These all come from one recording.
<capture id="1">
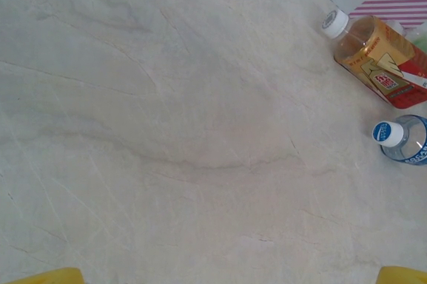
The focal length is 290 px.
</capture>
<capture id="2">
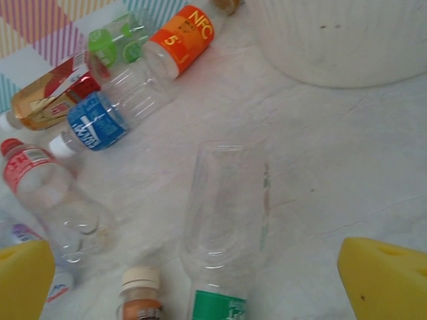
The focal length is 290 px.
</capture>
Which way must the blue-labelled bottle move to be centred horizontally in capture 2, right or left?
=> right
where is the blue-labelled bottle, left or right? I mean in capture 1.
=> right
